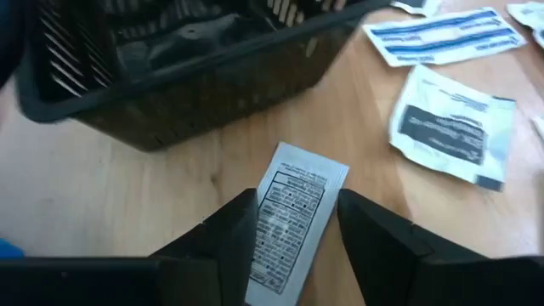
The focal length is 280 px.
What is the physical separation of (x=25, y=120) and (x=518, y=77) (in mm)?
246

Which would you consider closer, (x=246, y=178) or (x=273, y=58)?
(x=273, y=58)

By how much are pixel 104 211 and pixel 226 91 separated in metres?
0.07

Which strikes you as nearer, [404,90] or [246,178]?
[246,178]

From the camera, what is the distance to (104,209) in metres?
0.11

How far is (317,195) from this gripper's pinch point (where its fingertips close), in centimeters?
0.9

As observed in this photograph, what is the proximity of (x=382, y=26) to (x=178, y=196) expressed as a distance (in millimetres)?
143

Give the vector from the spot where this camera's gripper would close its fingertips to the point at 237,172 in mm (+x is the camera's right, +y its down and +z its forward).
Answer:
(-25, -12, 7)

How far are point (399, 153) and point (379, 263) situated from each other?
0.211 feet

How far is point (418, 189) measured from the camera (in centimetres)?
11.6

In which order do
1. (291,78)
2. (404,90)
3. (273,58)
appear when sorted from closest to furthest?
(273,58) → (291,78) → (404,90)

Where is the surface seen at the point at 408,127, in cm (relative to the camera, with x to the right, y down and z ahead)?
(6.2, -1.3, 12.7)

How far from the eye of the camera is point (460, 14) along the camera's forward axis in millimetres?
164

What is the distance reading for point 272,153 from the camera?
0.12 meters

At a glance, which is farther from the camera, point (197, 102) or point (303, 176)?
point (303, 176)

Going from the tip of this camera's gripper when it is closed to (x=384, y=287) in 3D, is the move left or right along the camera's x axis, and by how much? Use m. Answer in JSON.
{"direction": "right", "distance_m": 0.019}

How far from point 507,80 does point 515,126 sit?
0.095 ft

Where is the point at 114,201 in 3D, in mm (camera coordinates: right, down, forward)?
(-64, 19, 110)

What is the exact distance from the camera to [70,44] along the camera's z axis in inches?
3.82

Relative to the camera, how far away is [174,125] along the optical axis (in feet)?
0.33

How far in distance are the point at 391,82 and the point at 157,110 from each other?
114 mm

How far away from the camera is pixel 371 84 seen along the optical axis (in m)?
0.14

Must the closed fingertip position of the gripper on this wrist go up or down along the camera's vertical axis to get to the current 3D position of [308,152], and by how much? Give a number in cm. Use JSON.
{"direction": "up", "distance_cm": 2.0}

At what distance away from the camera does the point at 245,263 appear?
0.09 metres

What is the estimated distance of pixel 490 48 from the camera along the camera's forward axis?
153 millimetres

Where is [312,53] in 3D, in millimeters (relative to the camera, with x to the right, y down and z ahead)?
(13, -36, 96)

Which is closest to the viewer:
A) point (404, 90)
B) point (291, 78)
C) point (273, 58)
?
point (273, 58)
